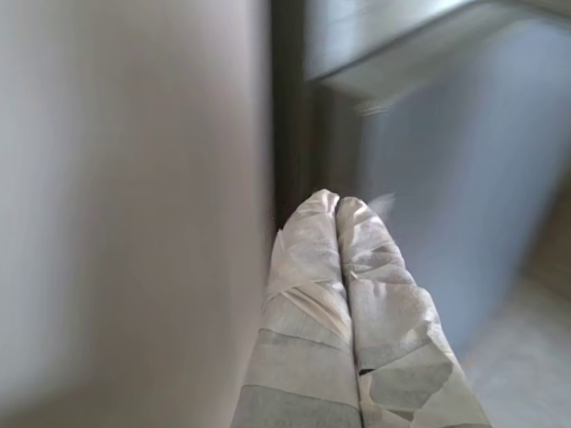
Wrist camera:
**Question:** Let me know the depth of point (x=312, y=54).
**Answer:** 44.2 centimeters from the camera.

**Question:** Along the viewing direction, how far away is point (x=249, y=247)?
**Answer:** The camera is 53.6 centimeters from point (x=249, y=247).

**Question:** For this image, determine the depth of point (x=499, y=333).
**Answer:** Depth: 122.6 centimeters.

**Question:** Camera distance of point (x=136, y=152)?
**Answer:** 38.3 centimeters.

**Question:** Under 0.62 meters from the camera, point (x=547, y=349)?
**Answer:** no

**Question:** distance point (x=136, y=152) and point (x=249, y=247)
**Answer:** Somewhere around 18.3 centimeters.

